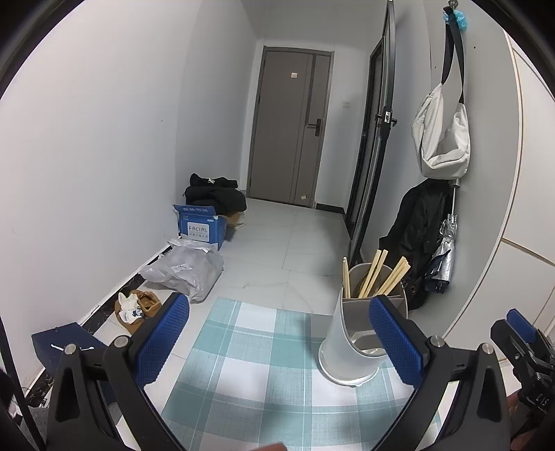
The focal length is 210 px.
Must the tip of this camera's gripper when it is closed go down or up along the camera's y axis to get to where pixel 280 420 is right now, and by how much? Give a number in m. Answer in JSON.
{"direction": "down", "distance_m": 0.224}

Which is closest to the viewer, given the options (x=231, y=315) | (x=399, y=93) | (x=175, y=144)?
(x=231, y=315)

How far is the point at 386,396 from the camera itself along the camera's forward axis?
24.8 cm

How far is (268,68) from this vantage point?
6.490 feet

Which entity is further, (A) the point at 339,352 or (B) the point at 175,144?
(B) the point at 175,144

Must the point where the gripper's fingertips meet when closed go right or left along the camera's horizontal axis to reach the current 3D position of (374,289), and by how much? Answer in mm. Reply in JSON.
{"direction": "right", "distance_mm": 147}

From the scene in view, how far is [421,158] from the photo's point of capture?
0.451 meters

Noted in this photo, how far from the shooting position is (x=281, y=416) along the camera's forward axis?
22.5cm

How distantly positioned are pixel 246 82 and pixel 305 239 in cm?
185.3

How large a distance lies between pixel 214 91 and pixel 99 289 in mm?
1565

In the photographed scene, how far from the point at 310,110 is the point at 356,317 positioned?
2.447m

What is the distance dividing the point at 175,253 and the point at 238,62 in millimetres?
1897

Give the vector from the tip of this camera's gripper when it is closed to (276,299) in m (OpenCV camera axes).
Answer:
(-0.004, 0.289, 0.940)

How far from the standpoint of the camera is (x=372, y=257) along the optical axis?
3.952 ft

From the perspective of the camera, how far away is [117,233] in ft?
2.574

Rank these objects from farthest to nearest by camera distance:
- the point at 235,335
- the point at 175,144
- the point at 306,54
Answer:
the point at 306,54 → the point at 175,144 → the point at 235,335

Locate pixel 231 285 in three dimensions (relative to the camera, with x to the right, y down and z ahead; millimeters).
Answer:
(-245, 266, 1123)

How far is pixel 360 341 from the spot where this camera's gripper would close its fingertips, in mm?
192

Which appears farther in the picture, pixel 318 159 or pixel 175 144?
pixel 318 159

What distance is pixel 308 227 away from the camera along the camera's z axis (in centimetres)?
202.8

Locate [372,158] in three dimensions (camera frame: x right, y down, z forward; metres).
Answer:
(0.694, -0.574, 1.379)

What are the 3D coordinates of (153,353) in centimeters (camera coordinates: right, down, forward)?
(-4.9, 4.6, 6.5)

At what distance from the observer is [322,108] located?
2.098 metres

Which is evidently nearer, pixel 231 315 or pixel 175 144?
pixel 231 315

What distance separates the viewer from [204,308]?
3.042ft

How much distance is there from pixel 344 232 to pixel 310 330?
5.716 ft

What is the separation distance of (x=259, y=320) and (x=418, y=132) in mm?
626
